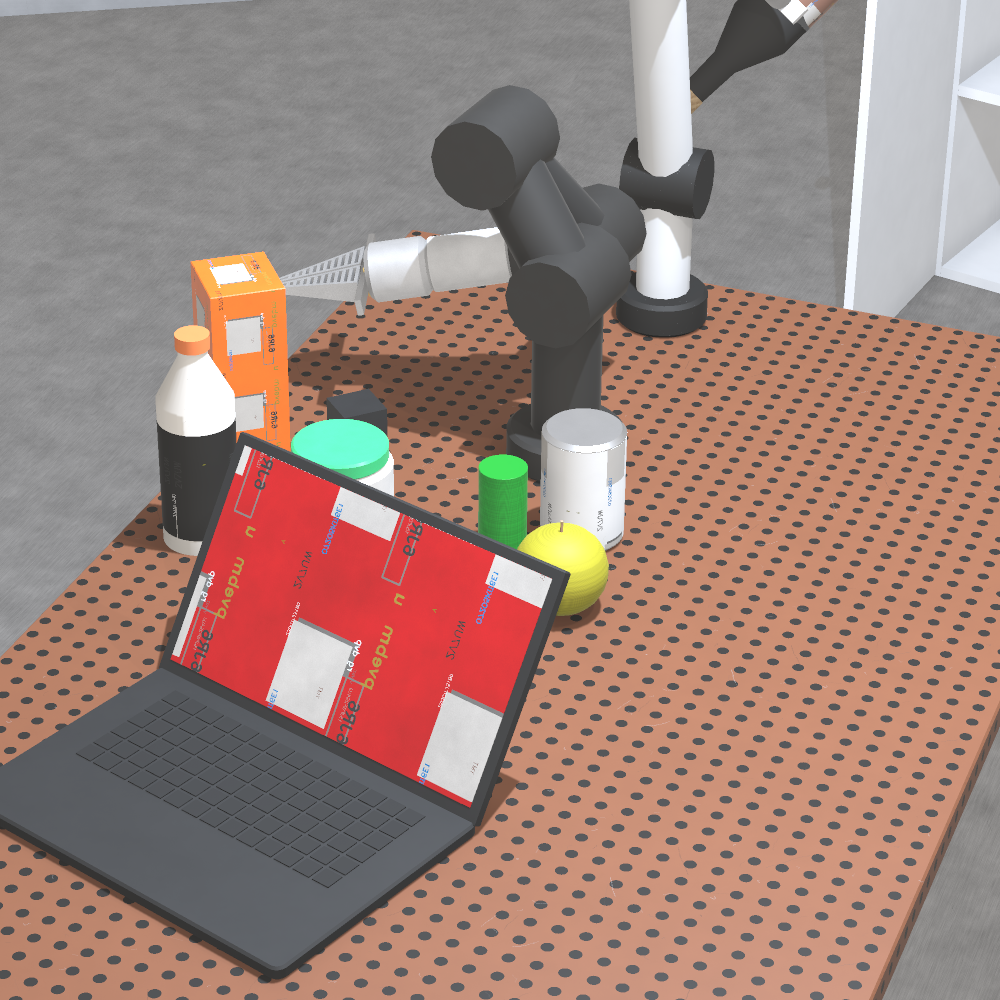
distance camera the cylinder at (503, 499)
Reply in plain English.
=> Close to 2.55 m.
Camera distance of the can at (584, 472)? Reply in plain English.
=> That's 2.55 m.
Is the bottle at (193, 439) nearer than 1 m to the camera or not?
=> Nope.
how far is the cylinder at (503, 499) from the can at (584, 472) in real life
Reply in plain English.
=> About 0.07 m.
